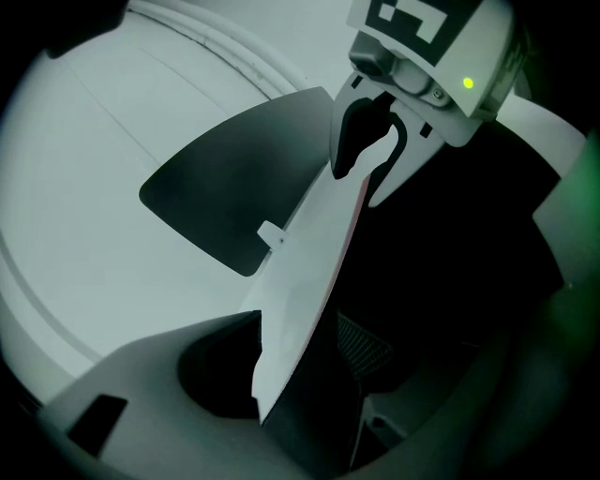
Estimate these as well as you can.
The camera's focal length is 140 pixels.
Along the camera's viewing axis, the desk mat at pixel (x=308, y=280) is 176 mm out.
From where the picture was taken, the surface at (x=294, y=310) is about 160 mm away.
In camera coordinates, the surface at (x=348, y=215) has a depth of 202 mm.
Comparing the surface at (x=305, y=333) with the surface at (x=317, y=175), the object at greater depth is the surface at (x=317, y=175).
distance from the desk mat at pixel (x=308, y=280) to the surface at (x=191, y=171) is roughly 245 mm
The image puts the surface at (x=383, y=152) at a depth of 251 mm.
